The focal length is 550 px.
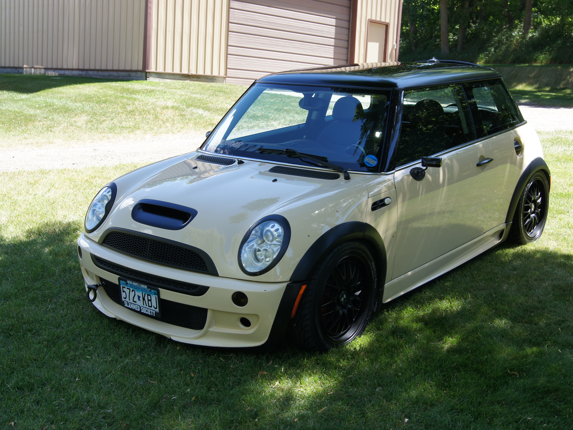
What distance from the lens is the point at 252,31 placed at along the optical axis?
1679 cm

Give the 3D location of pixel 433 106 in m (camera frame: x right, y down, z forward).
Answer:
(1.07, -0.79, 3.95)

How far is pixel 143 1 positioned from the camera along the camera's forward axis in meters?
14.4

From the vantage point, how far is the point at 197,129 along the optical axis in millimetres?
11268

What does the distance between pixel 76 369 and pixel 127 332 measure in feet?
1.41

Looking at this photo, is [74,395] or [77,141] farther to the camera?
[77,141]

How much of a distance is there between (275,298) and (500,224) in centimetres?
267

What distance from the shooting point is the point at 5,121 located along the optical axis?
10460 millimetres

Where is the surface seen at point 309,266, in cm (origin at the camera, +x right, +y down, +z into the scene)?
(13, 28, 296)

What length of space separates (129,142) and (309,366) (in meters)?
7.72

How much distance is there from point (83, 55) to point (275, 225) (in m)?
15.2

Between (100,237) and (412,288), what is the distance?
2.13 meters

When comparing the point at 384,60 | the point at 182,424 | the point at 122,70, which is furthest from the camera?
the point at 384,60

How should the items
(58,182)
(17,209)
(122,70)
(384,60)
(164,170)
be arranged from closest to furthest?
(164,170), (17,209), (58,182), (122,70), (384,60)

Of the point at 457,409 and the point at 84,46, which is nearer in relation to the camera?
the point at 457,409

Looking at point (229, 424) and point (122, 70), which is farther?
point (122, 70)

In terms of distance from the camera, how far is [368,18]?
63.5ft

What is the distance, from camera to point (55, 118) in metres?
10.8

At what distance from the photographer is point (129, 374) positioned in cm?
303

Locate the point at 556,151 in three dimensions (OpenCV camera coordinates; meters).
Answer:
(4.86, -1.15, 9.71)

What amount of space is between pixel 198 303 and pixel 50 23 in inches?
664

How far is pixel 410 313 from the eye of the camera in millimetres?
3805

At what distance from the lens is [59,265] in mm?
4470
